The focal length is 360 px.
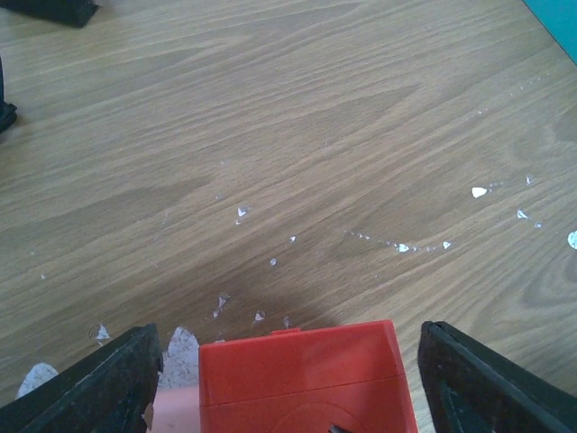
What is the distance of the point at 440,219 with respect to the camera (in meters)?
0.184

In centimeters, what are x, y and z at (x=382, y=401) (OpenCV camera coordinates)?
(2.6, 5.0, 9.7)

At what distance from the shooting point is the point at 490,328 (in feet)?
0.550

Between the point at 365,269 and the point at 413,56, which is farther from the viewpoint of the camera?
the point at 413,56

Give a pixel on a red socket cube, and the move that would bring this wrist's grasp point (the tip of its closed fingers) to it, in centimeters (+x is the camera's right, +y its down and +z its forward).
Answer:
(301,379), offset (0.3, 0.9, 0.2)

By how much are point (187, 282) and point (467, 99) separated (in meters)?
0.192

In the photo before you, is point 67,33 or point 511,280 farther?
point 67,33

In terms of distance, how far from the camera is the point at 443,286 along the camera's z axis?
0.172 metres

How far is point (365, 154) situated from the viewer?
0.630 ft

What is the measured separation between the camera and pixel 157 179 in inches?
6.87

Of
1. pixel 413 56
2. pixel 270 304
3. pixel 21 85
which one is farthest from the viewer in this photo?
pixel 413 56

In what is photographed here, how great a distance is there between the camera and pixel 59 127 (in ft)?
0.583

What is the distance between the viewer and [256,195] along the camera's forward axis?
17.7 cm

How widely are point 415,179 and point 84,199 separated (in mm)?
168

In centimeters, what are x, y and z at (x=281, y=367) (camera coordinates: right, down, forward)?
(-0.2, 4.1, 9.7)

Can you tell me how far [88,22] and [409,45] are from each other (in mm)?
193

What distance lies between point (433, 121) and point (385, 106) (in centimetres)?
2.9

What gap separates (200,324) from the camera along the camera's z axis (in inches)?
6.07
